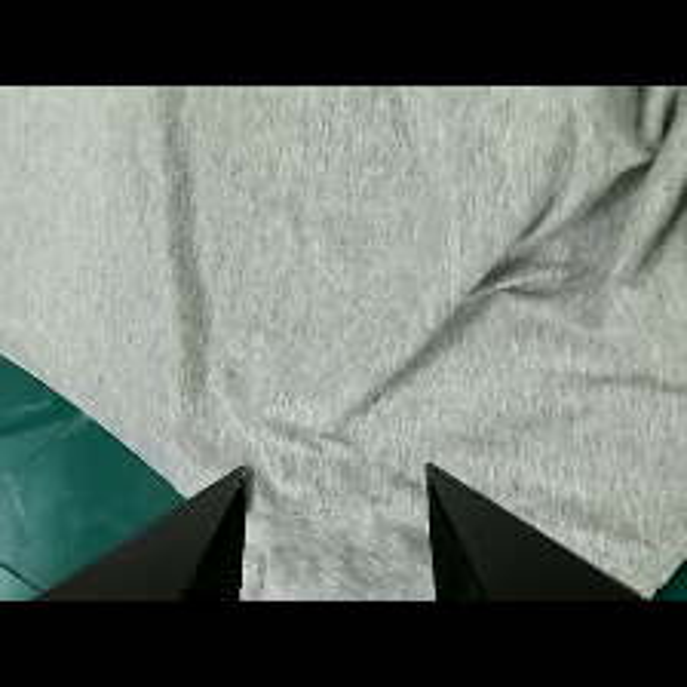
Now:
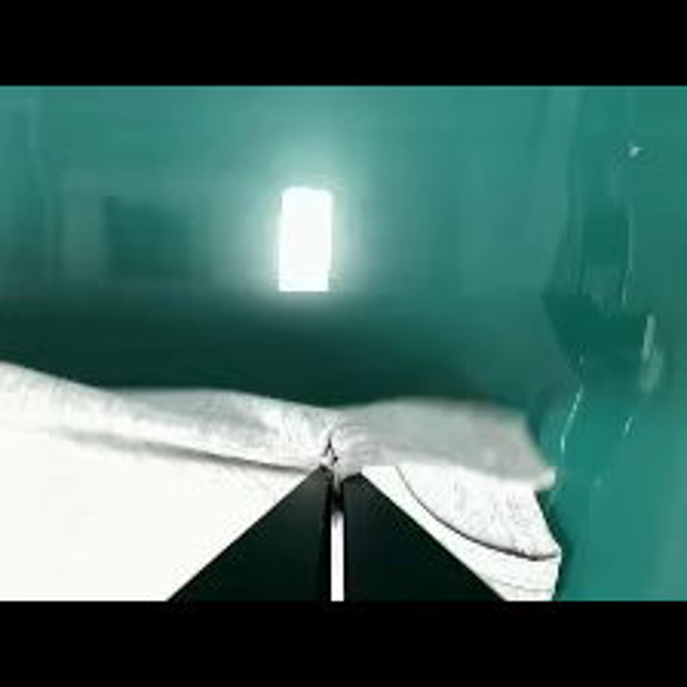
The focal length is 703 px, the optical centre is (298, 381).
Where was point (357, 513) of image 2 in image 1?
on the gripper
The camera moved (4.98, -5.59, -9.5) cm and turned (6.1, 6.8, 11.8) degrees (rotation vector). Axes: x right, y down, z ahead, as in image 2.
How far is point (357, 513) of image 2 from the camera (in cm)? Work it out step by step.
In image 1: it moves with the camera, so can't triangulate
Depth by eye ~ 14.0 cm
